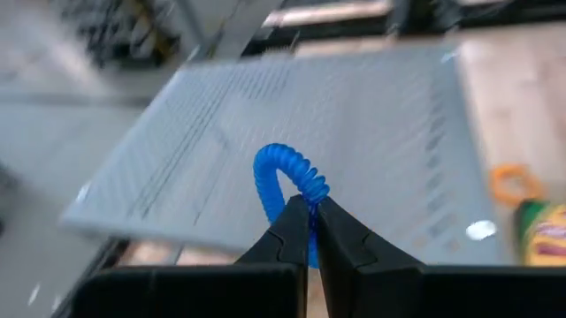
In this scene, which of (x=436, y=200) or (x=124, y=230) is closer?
(x=436, y=200)

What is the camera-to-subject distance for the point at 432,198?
0.17 meters

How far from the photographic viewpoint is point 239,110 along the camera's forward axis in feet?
0.92

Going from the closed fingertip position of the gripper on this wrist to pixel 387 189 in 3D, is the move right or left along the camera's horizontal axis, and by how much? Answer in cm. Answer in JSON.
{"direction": "right", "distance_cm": 5.5}

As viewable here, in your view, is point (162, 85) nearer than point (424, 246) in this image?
No

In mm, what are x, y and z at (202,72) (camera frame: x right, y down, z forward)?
(-103, -110, 354)

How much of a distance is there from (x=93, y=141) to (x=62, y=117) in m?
0.71

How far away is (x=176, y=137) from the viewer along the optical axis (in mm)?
277

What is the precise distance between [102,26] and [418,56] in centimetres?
310.9

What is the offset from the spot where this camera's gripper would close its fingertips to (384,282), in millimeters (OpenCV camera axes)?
(6, 0, -64)

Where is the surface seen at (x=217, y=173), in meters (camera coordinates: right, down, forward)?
(-0.054, 0.010, 0.230)

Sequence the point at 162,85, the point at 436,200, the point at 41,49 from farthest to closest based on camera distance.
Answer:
the point at 41,49 > the point at 162,85 > the point at 436,200

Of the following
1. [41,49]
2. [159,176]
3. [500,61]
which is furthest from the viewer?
[41,49]

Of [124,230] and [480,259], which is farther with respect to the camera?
[124,230]

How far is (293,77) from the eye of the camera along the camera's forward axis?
0.30 metres

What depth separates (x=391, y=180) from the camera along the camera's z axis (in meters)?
0.19

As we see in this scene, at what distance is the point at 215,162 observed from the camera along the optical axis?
0.24m

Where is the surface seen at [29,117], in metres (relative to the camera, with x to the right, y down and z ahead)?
(-2.478, -0.431, 2.745)

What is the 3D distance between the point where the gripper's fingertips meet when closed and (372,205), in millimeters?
82

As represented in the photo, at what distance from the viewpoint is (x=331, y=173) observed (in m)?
0.20

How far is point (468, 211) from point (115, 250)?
16.46 inches

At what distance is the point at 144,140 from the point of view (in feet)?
0.94

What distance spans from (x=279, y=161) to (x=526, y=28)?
0.62 meters

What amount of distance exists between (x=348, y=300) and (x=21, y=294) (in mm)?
1992

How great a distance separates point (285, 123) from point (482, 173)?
5.87 inches

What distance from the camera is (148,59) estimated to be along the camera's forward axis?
106.30 inches

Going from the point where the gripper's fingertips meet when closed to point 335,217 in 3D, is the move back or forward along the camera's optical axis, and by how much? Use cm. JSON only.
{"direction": "back", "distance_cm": 2.5}
